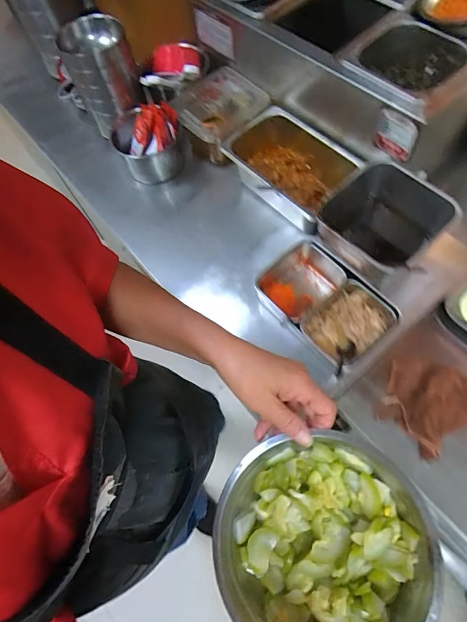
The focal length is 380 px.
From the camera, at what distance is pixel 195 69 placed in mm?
751

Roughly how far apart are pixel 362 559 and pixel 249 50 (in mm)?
849

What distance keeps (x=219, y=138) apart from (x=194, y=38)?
11.10 inches

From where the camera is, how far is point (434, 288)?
0.751 metres

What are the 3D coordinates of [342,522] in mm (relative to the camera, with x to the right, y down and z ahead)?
(101, 195, 349)

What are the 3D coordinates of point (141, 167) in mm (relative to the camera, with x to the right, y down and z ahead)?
(-207, -322, 852)

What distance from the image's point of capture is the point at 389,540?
0.329 m

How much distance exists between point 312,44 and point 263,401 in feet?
2.045

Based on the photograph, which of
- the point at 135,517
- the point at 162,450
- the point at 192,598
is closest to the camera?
the point at 135,517

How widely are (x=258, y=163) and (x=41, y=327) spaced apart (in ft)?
2.063

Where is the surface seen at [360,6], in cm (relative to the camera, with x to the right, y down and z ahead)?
(24.5, -58.7, 72.9)

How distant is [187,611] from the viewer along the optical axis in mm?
1180

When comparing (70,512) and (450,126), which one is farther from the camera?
(450,126)

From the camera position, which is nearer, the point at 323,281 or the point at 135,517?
the point at 135,517

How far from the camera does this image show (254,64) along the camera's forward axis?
2.536ft

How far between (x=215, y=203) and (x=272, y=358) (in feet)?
1.853

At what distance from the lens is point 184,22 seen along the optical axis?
0.837 m

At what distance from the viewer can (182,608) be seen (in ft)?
3.893

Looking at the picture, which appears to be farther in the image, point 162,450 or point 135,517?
point 162,450

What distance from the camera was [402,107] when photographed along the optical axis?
22.84 inches

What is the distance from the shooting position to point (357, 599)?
323 millimetres

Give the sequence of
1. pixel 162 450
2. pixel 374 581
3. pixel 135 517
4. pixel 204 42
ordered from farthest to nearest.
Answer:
pixel 204 42 > pixel 162 450 > pixel 135 517 > pixel 374 581

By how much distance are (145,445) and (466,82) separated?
709 millimetres
